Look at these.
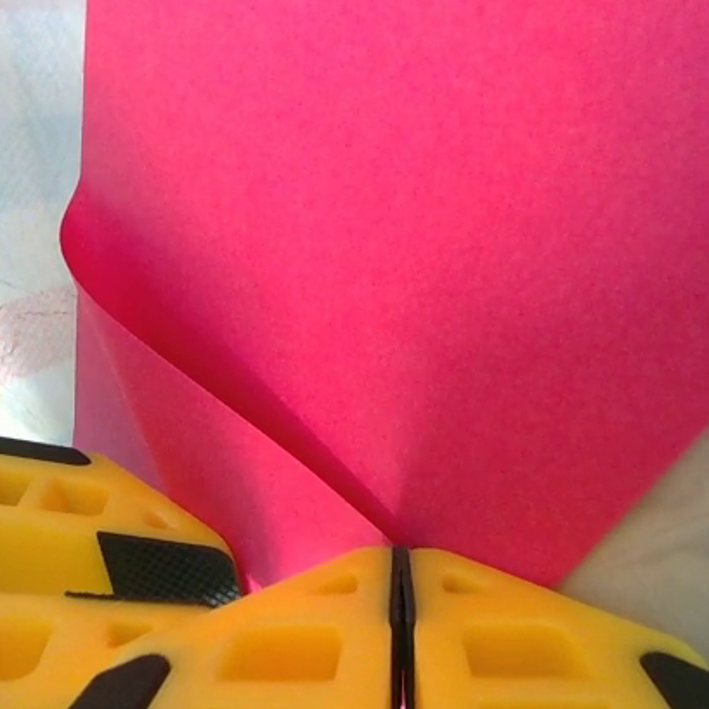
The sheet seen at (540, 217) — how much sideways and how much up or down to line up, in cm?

right: 1.2, up: 5.4

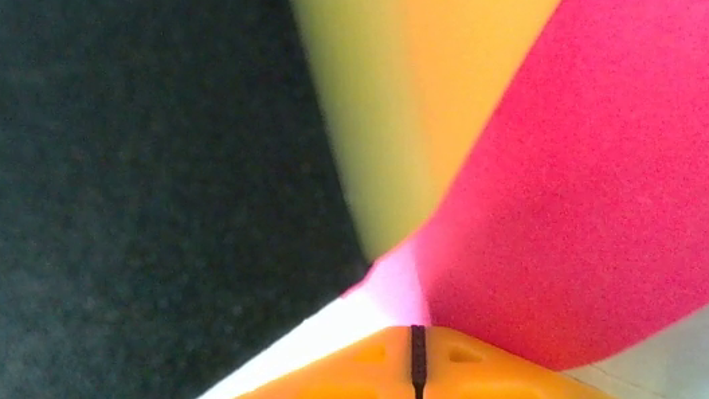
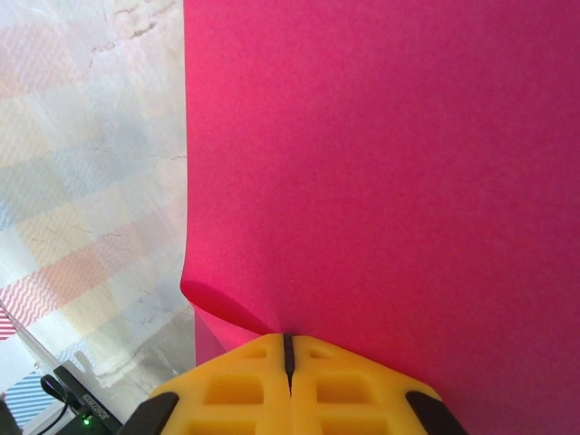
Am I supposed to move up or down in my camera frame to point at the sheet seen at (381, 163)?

up

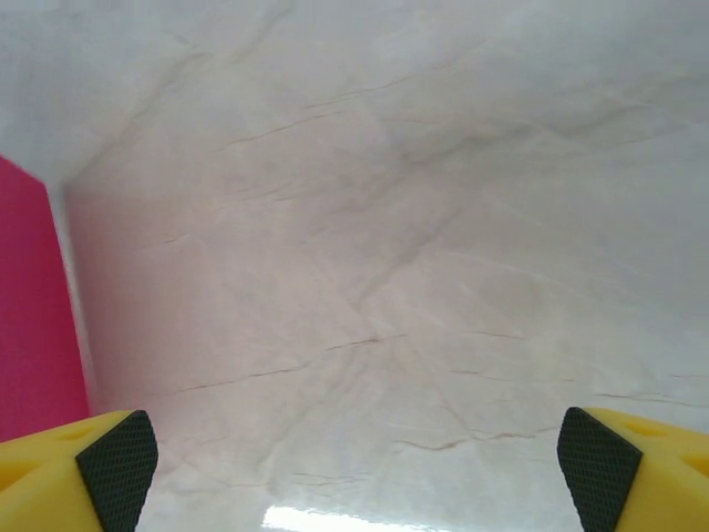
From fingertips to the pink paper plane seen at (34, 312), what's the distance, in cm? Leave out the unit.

20.1

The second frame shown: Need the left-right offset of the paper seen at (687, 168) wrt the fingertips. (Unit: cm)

right: 2.9

